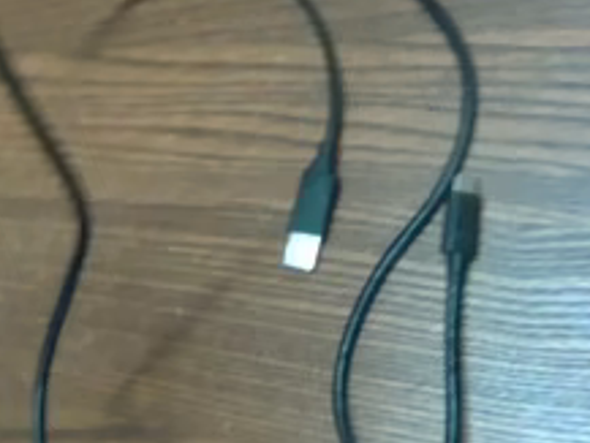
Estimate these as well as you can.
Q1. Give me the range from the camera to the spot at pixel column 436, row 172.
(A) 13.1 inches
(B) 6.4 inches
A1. (A)

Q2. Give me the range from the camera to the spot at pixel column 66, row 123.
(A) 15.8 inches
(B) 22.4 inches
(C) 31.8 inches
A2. (A)

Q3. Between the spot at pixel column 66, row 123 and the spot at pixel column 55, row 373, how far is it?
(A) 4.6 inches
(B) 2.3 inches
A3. (A)

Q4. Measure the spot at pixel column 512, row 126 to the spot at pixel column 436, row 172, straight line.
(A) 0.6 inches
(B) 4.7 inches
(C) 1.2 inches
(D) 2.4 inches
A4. (C)

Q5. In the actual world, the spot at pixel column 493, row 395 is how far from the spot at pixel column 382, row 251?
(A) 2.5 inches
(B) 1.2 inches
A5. (A)

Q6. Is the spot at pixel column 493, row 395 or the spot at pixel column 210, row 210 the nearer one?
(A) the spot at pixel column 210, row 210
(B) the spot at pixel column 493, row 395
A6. (B)

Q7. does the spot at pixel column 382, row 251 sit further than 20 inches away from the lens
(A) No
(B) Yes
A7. (A)

